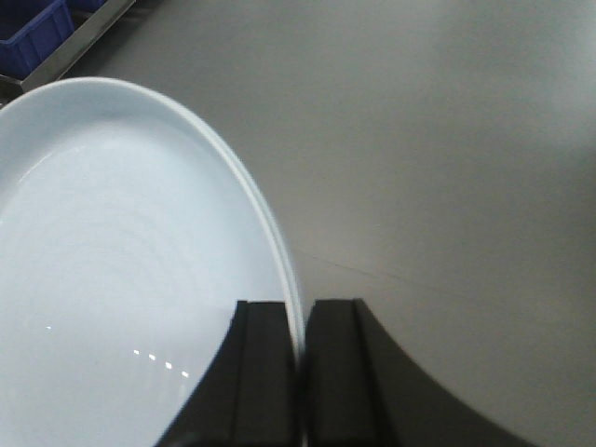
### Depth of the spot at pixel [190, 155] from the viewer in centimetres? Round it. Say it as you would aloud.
Sixteen centimetres.

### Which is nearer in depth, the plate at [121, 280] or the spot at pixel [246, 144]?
The plate at [121, 280].

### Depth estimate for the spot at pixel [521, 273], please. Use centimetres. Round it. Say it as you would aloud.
One hundred twenty-one centimetres.

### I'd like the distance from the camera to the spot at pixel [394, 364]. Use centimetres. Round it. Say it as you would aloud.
Nine centimetres.

